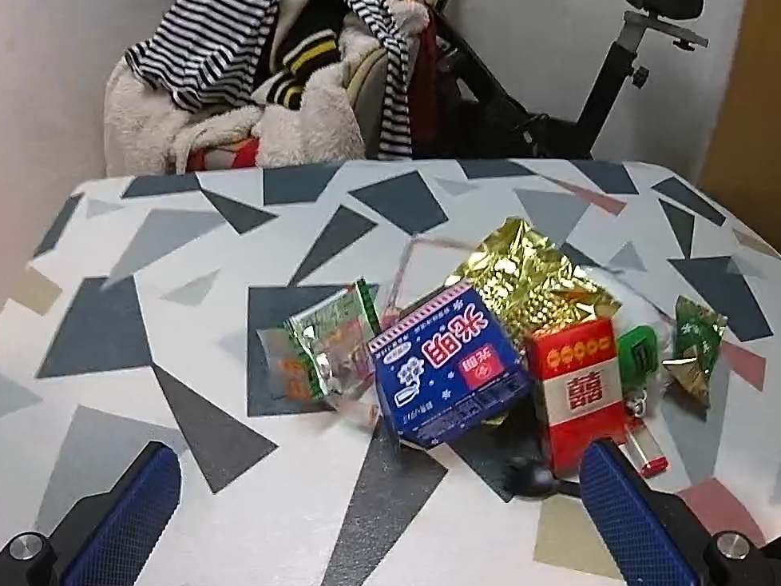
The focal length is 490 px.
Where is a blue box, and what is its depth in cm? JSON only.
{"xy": [447, 367], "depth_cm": 28.9}
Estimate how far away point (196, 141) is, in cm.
82.4
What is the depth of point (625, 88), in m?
1.153
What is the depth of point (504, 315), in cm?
33.5
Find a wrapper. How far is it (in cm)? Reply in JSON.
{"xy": [699, 330], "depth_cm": 35.7}
